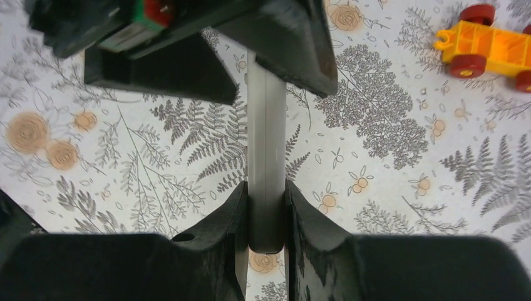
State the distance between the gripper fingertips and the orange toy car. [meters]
roughly 0.247 m
